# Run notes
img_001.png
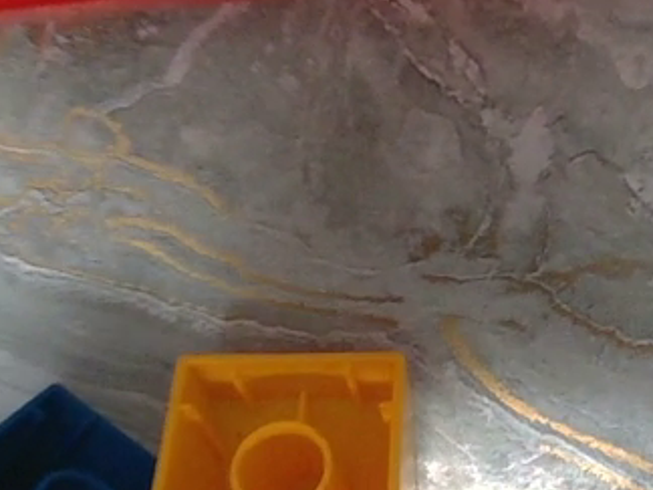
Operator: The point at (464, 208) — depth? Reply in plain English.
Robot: Depth: 10.9cm.
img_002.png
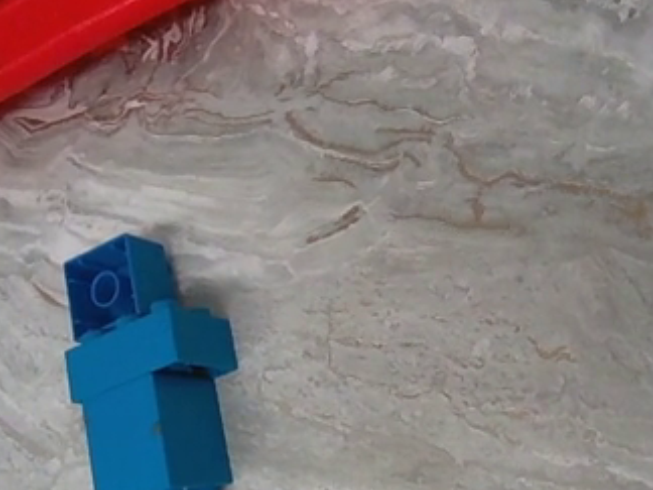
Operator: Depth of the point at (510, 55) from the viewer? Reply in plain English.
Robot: About 25.8cm.
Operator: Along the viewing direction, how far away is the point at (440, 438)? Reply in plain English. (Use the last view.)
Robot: That's 24.1cm.
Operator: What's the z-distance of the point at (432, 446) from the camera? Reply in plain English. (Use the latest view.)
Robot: Close to 24.1cm.
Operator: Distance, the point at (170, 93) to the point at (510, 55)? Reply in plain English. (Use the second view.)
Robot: Looks like 14.4cm.
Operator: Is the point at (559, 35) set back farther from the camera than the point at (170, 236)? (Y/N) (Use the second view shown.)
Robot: N
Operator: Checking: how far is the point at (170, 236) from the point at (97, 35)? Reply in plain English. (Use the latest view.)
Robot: My estimate is 8.0cm.
